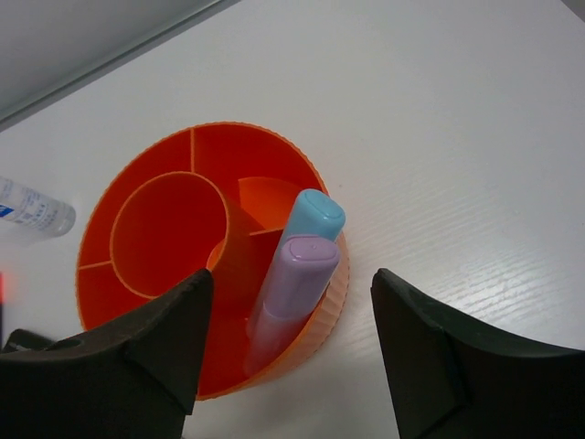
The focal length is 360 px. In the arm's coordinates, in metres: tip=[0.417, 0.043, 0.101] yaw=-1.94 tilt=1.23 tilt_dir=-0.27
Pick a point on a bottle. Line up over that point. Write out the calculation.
Bottle: at (25, 206)
Going straight down, the gripper lands at: (292, 278)
Gap right in the image ≈ -0.243 m
Gap up in the image ≈ 0.087 m
Image right, in the arm's axes = (cos(yaw), sin(yaw)) = (cos(-1.94), sin(-1.94)) = (-0.361, -0.933)
Image up, in the arm's axes = (-sin(yaw), cos(yaw)) = (0.933, -0.361)
Move = gap right × image right + gap up × image up = -0.243 × (-0.361, -0.933) + 0.087 × (0.933, -0.361) = (0.169, 0.195) m
New position = tip + move = (0.417, 0.043) + (0.169, 0.195) = (0.586, 0.238) m
Length of the move = √(0.169² + 0.195²) = 0.258 m
Already lined up (within 0.02 m)? 0.258 ≥ 0.02, so no
